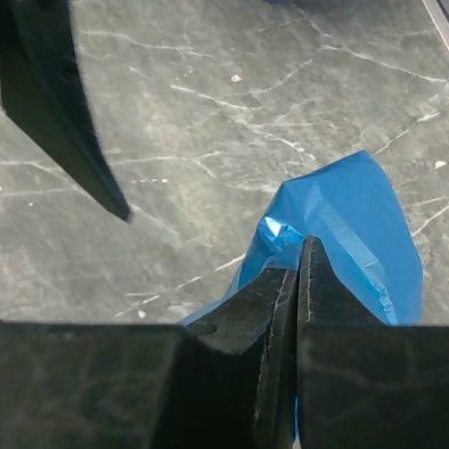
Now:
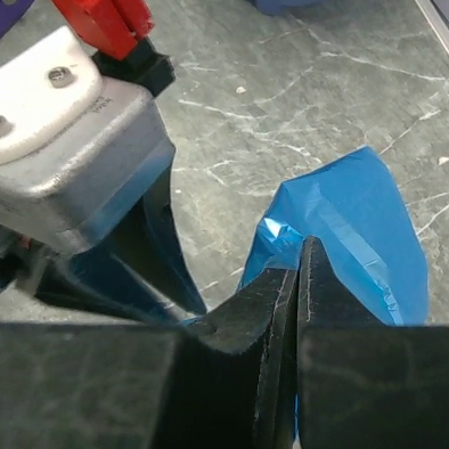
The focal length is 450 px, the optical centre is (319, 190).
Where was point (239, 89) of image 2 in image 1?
[235, 77]
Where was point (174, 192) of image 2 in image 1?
[161, 181]
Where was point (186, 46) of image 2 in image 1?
[181, 28]
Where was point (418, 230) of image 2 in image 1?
[411, 235]
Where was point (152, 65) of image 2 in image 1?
moved
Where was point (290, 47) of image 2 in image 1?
[289, 37]
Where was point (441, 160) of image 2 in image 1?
[437, 164]
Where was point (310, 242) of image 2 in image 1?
on the gripper
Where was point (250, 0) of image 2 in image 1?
out of view
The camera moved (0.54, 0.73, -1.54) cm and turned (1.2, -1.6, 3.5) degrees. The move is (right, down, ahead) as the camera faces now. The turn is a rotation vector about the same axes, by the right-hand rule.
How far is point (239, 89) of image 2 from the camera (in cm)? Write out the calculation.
Same point in image 1: (235, 77)
Lens distortion: small
Corrected for the turn = (235, 77) rotated by (-1.2, 1.6, -3.5) degrees = (242, 92)
Shift in x = 242 - 239 = 3 px, too small to triangulate
Depth by eye: about 50.8 cm
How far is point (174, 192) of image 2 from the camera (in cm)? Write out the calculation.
Same point in image 1: (161, 181)
Lens distortion: small
Corrected for the turn = (161, 181) rotated by (-1.2, 1.6, -3.5) degrees = (175, 200)
Shift in y = 200 - 192 = 8 px, too small to triangulate
Depth by eye: about 46.2 cm
